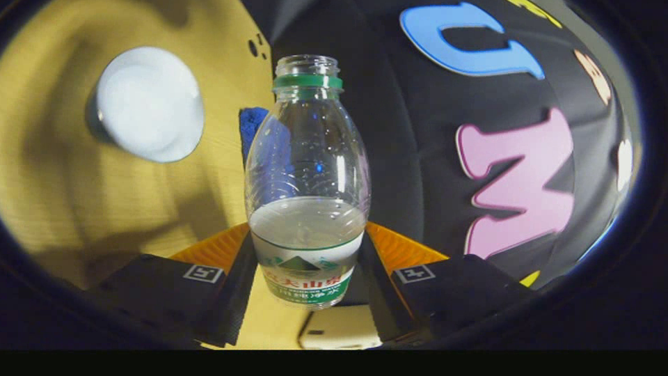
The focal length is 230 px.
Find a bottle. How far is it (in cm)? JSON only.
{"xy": [305, 162], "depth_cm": 9.9}
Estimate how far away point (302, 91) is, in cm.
10.2
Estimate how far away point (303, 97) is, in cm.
10.3
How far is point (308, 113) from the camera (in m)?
0.102
